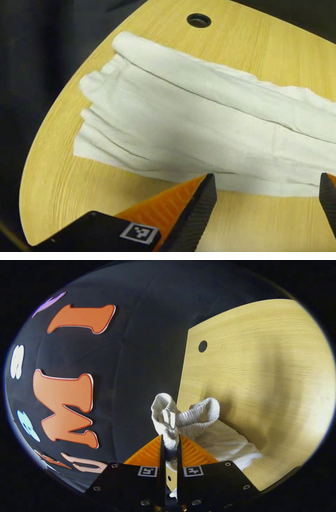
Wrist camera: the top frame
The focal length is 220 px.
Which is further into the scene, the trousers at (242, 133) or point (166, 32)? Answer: Point (166, 32) is further away.
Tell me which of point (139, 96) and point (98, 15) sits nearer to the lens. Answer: Point (139, 96) is closer.
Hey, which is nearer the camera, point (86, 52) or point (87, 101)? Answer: Looks like point (87, 101).
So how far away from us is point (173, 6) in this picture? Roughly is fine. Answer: Estimated at 19 inches.
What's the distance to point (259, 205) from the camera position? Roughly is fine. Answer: Roughly 11 inches.
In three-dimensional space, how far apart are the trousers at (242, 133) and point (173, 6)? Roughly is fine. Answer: About 16 inches, straight-line.
